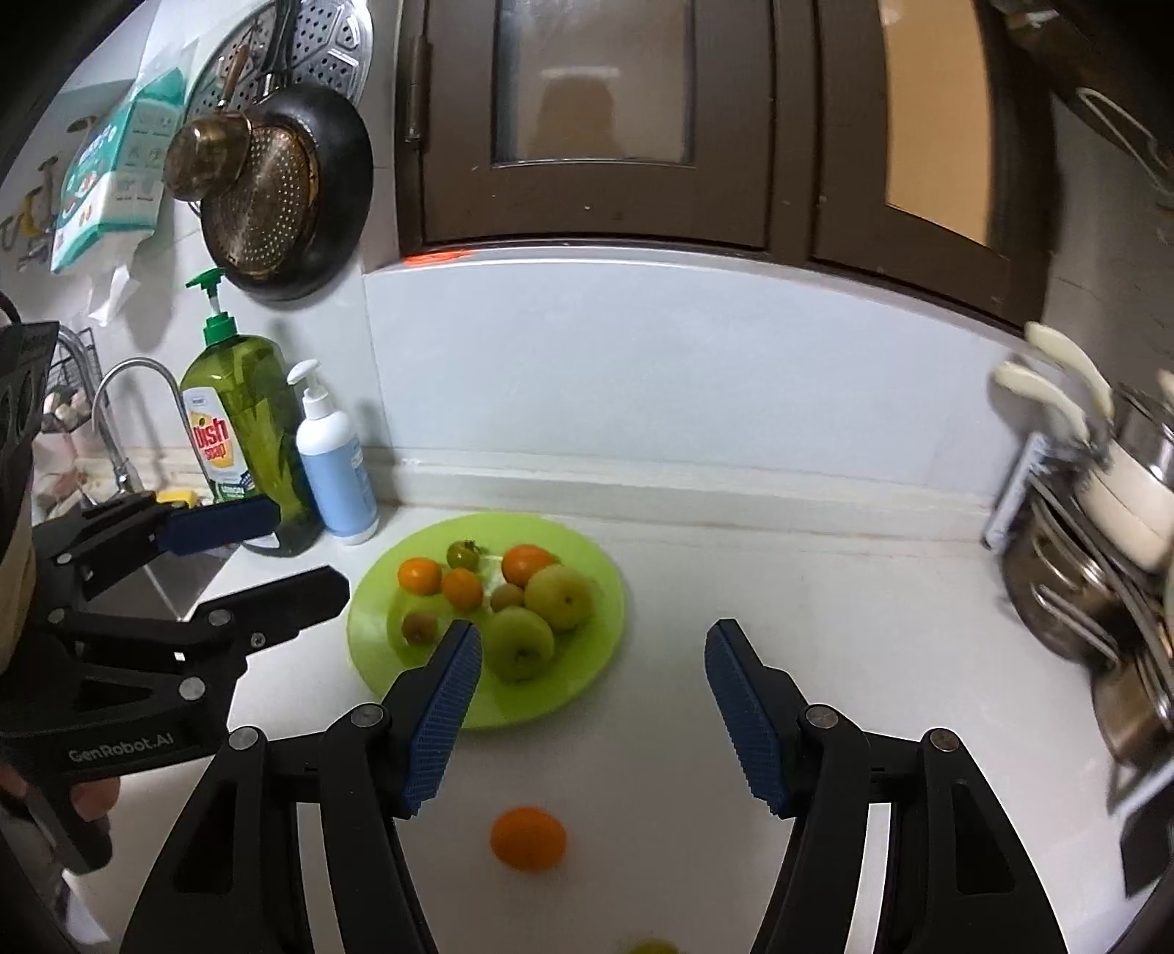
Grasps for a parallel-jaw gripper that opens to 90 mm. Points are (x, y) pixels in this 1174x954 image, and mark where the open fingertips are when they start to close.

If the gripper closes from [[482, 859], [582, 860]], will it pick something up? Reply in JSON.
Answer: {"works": true}

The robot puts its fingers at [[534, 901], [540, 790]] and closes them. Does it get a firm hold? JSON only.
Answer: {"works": true}

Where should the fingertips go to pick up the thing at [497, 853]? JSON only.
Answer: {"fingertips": [[482, 866], [577, 822]]}

